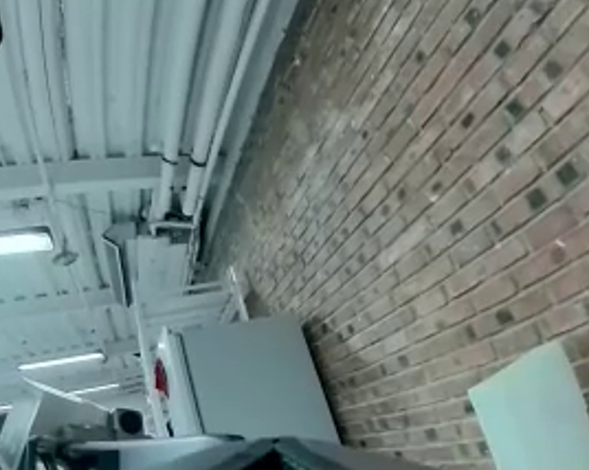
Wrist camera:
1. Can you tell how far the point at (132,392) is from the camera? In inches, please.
Approximately 146.1 inches.
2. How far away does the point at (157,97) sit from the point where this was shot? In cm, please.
I'd say 184.6 centimetres.
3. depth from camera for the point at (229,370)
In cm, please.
Its depth is about 112.7 centimetres.
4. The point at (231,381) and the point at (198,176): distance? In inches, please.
About 49.7 inches, straight-line.
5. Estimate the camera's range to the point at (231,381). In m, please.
It's roughly 1.106 metres from the lens.
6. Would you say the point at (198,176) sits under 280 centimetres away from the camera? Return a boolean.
True
